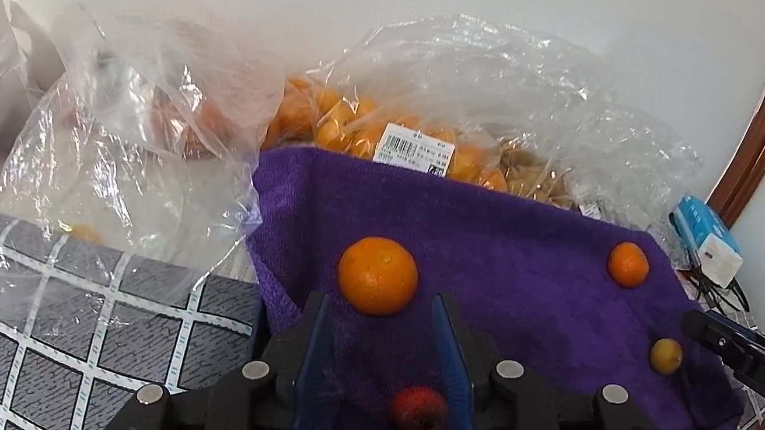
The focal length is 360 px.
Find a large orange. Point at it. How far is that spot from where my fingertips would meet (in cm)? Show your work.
Where the fingertips would meet: pixel (381, 304), depth ≈ 13.1 cm
Large orange: pixel (379, 278), depth ≈ 16.3 cm
Forward = object depth − fingertip depth = 16.3 − 13.1 = 3.2 cm
Right of the fingertips ≈ -0.1 cm
Down from the fingertips ≈ -0.4 cm
Distance = √(forward² + right² + down²) = √(3.2² + (-0.1)² + (-0.4)²) = 3.2 cm
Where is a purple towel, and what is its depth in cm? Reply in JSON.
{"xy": [525, 273], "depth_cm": 23.5}
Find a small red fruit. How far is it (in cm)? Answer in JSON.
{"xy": [418, 409], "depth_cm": 12.3}
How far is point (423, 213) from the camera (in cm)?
23.1
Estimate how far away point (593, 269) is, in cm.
26.1
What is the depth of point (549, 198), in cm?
28.4
